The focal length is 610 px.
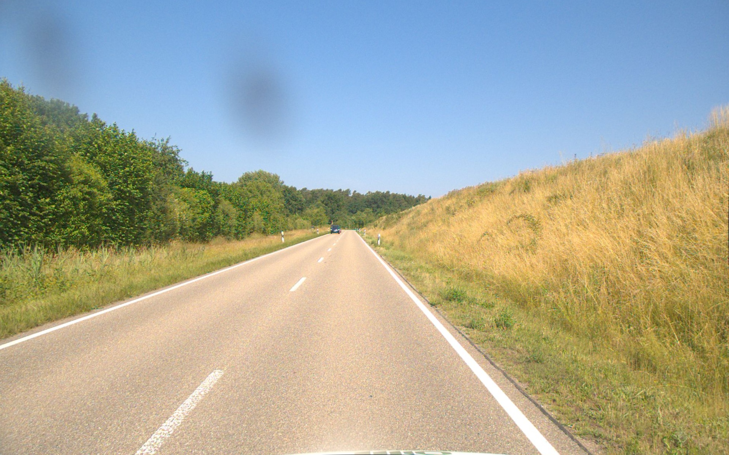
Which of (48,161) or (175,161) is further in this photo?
(175,161)

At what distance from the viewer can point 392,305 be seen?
1194 centimetres

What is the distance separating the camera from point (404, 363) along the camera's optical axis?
6940 mm

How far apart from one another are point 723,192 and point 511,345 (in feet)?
20.9

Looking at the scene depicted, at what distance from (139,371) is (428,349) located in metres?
3.40

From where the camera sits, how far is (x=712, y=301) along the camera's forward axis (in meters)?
8.43

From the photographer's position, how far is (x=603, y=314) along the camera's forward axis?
927 centimetres

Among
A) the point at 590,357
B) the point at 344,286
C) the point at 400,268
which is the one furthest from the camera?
the point at 400,268

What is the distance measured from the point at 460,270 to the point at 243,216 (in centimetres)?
5258

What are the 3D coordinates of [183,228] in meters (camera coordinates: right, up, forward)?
(-14.23, -0.35, 46.63)

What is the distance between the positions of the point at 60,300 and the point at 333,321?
18.4ft

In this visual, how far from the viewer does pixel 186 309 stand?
11.0m

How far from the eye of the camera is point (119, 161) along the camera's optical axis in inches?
1271

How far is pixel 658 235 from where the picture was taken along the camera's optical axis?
38.2 feet

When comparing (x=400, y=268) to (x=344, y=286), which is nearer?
(x=344, y=286)

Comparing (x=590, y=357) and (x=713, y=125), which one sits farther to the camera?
(x=713, y=125)

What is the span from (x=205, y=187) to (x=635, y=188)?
42039mm

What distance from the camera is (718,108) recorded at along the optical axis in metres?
18.2

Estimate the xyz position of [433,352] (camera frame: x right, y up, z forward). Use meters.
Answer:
(0.77, -1.51, 7.58)

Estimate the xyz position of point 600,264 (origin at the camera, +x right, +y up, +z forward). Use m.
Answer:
(4.54, -0.77, 12.11)

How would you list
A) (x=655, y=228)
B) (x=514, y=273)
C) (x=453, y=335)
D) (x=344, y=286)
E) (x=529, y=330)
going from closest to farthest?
(x=453, y=335)
(x=529, y=330)
(x=655, y=228)
(x=514, y=273)
(x=344, y=286)

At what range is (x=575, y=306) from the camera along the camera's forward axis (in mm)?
10756

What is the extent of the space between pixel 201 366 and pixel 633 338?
541 cm
